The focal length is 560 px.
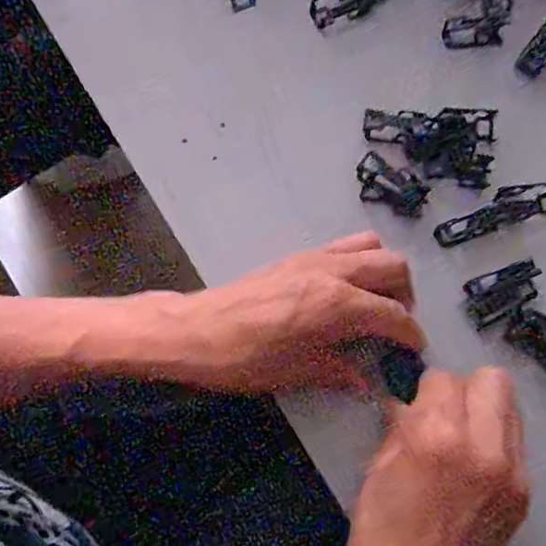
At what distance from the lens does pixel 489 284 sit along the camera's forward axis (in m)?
0.33

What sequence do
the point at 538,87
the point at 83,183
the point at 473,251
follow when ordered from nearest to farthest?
the point at 473,251
the point at 538,87
the point at 83,183

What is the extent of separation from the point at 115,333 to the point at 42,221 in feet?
1.46

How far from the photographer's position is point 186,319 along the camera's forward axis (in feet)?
0.92

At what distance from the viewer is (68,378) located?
0.28m

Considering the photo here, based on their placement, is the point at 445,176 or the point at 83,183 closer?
the point at 445,176

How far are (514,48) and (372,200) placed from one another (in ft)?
0.48

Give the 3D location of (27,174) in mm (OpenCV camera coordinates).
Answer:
(-285, -114, 652)

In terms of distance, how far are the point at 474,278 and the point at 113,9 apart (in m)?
0.73

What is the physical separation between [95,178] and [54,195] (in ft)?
0.17

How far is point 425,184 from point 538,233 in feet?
0.24

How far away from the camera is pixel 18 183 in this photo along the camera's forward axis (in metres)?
0.65

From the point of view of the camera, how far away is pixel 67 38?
2.987 ft

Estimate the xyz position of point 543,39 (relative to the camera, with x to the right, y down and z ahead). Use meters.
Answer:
(0.181, -0.156, 0.377)

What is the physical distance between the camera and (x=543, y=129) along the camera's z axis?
1.191 ft

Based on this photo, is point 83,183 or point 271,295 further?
point 83,183

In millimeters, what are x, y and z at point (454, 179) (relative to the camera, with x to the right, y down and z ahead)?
(113, -58, 352)

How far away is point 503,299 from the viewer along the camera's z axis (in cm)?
32.7

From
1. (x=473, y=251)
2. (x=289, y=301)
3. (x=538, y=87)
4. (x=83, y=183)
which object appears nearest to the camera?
(x=289, y=301)

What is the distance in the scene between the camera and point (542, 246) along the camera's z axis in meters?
0.34

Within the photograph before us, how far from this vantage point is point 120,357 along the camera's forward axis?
0.915ft

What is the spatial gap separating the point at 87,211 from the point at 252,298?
0.47 metres
